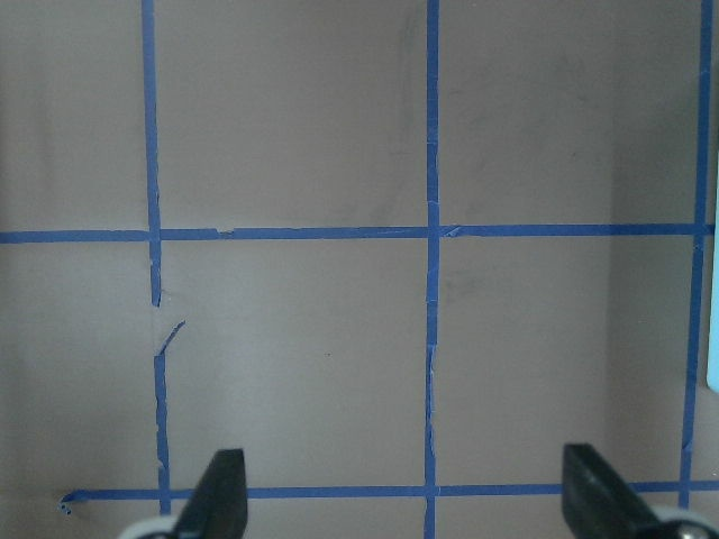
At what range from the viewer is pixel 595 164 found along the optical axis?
459 millimetres

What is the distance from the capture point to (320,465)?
486mm

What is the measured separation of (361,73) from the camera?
45.1cm

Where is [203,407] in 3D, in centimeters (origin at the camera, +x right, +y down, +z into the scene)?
(-14.5, 12.6, 48.0)

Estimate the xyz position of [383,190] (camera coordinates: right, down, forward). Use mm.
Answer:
(19, -70, 461)

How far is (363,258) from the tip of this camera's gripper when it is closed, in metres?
0.31

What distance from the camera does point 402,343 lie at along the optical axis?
1.558ft

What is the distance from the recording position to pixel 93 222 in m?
0.46

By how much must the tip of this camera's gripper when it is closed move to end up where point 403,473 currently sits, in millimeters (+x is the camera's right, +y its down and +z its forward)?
(27, 133, 327)

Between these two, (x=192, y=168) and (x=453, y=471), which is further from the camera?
(x=453, y=471)

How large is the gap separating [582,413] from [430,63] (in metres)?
0.34

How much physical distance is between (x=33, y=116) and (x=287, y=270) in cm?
25.7

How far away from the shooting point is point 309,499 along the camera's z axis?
490 mm

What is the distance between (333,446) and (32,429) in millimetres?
279

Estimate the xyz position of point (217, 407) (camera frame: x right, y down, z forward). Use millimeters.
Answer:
(-133, 126, 480)

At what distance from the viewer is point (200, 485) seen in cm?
12.5

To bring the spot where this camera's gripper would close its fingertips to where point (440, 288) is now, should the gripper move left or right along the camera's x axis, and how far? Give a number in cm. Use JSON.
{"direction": "right", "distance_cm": 5.9}

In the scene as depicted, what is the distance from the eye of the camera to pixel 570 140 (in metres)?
0.46

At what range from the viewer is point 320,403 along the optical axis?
0.48m

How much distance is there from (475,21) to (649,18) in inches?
5.93

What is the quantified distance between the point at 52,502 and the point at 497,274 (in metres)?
0.47

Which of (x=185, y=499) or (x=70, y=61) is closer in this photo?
(x=70, y=61)

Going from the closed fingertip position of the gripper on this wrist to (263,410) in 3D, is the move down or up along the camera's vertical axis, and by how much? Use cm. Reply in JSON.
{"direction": "down", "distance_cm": 7.2}

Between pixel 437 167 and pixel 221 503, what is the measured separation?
38.0 cm
